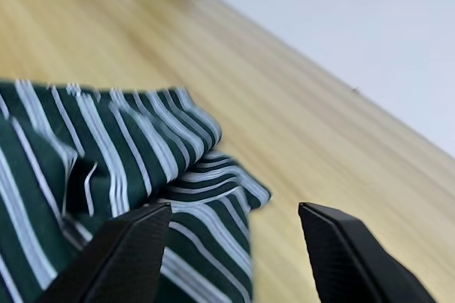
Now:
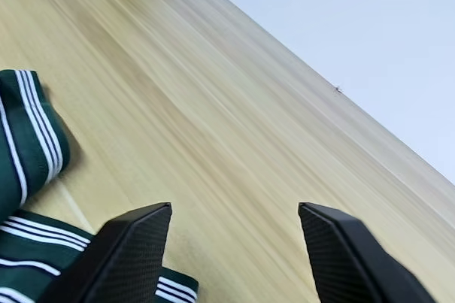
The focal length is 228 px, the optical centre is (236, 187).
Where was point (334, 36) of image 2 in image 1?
[348, 38]
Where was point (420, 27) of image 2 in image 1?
[432, 24]
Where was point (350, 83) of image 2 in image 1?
[366, 82]
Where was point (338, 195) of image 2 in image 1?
[359, 179]
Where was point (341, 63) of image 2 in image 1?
[356, 63]
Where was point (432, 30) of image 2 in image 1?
[444, 26]
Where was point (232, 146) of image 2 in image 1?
[260, 137]
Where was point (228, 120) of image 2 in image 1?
[254, 116]
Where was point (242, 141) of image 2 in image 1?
[268, 133]
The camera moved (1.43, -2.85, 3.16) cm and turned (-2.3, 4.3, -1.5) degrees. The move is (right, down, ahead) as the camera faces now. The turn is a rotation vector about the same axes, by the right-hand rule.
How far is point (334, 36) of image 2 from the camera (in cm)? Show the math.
In image 1: (348, 38)
Lens distortion: small
Without the rotation = (348, 38) rotated by (2.3, -4.3, 1.5) degrees = (334, 33)
Disparity in y = 33 - 36 = -3 px, too small to triangulate
Depth by eye: about 59.1 cm
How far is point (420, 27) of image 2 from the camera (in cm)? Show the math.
In image 1: (432, 24)
Lens distortion: small
Without the rotation = (432, 24) rotated by (2.3, -4.3, 1.5) degrees = (413, 25)
Disparity in x = 413 - 420 = -7 px, too small to triangulate
Depth by eye: about 47.8 cm
